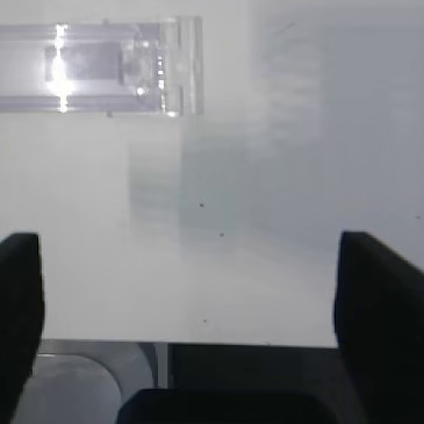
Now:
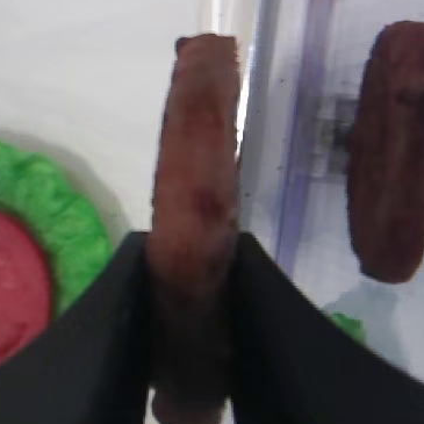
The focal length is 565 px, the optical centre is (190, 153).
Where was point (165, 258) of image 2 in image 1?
moved
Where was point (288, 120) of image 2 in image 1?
out of view
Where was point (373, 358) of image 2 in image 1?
on the gripper
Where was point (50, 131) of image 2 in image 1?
out of view
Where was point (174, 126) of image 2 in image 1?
moved
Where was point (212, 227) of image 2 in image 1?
moved
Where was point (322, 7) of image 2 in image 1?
out of view
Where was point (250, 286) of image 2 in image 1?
on the gripper
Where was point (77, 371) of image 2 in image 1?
on the gripper
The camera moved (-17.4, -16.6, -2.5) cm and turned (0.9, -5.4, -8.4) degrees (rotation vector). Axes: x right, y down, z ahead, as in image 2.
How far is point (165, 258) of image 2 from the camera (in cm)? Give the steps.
Same point in image 1: it moved, so can't triangulate
Depth ≈ 9.8 cm
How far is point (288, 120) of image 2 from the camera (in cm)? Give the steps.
Same point in image 1: out of view, so can't triangulate
Depth ≈ 25.7 cm
